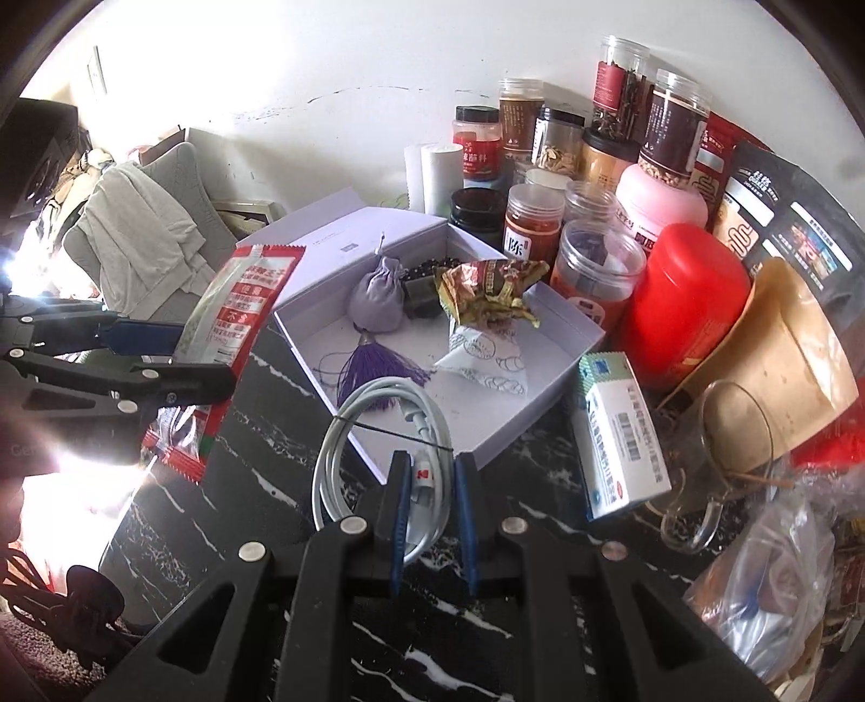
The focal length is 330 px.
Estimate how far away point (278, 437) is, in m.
0.285
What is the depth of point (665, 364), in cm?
25.4
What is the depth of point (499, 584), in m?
0.062
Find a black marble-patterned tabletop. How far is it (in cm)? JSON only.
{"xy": [260, 486], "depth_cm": 25.9}
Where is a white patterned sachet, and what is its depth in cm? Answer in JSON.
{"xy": [487, 362], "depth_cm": 27.9}
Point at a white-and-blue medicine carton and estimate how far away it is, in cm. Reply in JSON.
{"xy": [617, 432], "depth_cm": 20.0}
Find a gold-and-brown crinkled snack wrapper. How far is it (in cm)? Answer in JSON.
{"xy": [487, 295], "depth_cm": 25.4}
